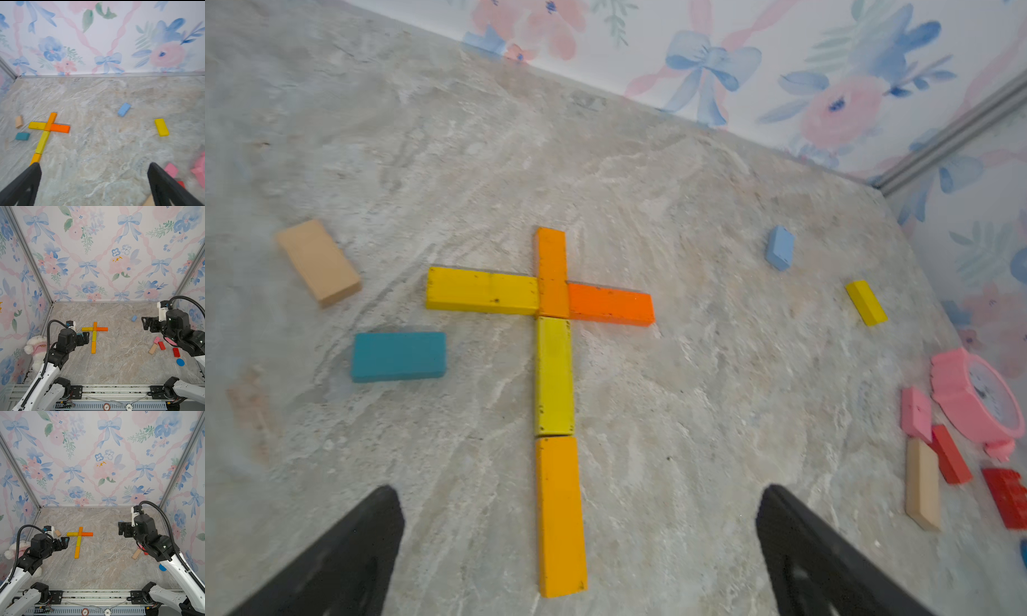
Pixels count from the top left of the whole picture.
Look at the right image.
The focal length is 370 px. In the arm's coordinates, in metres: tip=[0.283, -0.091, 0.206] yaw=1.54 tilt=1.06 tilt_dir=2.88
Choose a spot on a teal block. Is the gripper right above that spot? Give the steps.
Teal block: pixel (397, 357)
Spot straight below the gripper: (473, 516)
Offset right in the image ≈ -0.067 m
Offset up in the image ≈ 0.089 m
Image right, in the arm's axes = (cos(yaw), sin(yaw)) = (cos(1.54), sin(1.54)) = (0.031, 1.000)
Image up, in the arm's axes = (-sin(yaw), cos(yaw)) = (-1.000, 0.031)
Move = offset right * image right + offset up * image up = -0.067 * (0.031, 1.000) + 0.089 * (-1.000, 0.031) = (-0.091, -0.064) m
Target = tip + move = (0.283, -0.091) + (-0.091, -0.064) = (0.192, -0.155) m
Length of the move = sqrt((-0.091)^2 + (-0.064)^2) = 0.111 m
Lined up (within 0.02 m)? 0.111 >= 0.02, so no
